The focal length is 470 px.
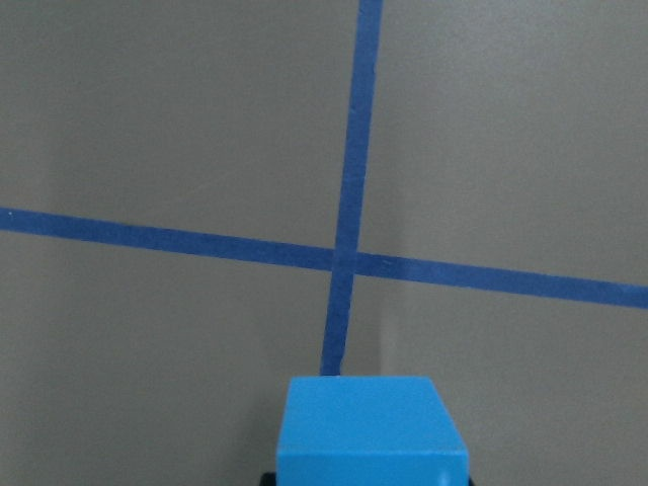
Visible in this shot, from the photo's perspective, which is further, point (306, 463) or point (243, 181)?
point (243, 181)

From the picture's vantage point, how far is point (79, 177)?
203 millimetres

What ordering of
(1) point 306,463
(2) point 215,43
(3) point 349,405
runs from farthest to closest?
(2) point 215,43, (3) point 349,405, (1) point 306,463

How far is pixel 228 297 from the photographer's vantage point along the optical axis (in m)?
0.206

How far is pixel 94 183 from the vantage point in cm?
20.3

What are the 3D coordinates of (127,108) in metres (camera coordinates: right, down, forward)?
(-0.085, -0.057, 0.200)

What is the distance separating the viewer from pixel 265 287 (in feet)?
0.674

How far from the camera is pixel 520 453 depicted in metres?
0.210

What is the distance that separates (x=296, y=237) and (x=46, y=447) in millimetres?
149

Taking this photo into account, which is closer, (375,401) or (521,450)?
(375,401)

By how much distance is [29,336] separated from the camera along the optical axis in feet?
0.680

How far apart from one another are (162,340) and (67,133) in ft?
0.325

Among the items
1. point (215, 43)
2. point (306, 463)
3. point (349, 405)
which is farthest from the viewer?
point (215, 43)

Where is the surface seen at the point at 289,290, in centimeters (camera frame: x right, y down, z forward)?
(-1.5, 2.1, 20.5)

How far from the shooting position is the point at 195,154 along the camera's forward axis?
20.2 cm

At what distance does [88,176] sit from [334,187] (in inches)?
4.21

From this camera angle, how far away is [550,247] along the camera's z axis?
203 millimetres

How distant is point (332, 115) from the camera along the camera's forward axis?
20.0cm

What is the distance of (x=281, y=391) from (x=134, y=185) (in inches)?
4.38

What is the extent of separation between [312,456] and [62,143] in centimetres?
17.0

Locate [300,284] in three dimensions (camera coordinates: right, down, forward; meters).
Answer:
(-0.011, 0.019, 0.205)

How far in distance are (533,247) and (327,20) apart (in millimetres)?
132
